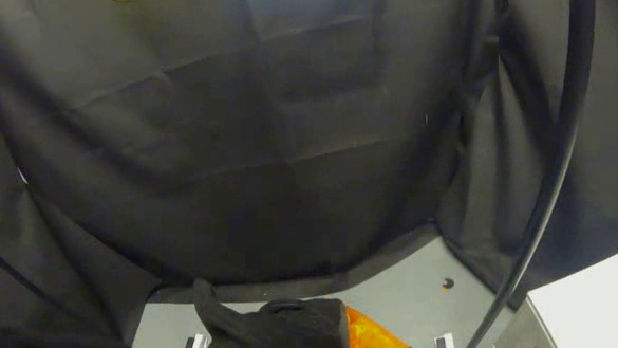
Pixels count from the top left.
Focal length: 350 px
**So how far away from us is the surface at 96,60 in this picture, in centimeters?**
79.3 cm.

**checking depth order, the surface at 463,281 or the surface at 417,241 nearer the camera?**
The surface at 463,281.

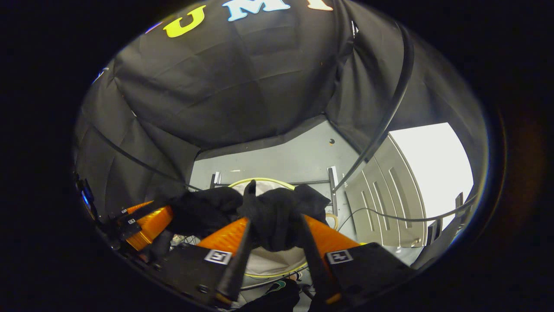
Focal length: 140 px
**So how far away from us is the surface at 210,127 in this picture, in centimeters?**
89.6 cm.

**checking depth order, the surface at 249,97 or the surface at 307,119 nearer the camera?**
The surface at 249,97.

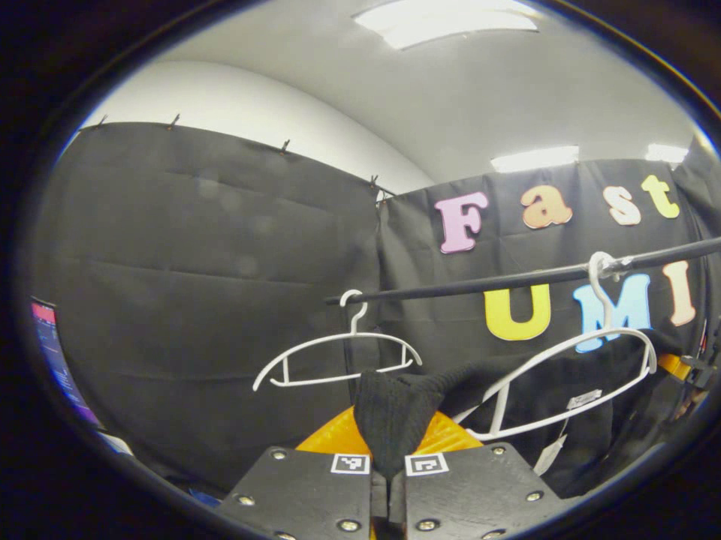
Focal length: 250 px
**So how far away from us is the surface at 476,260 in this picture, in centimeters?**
103.1 cm.

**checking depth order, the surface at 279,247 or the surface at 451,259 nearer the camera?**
The surface at 279,247.

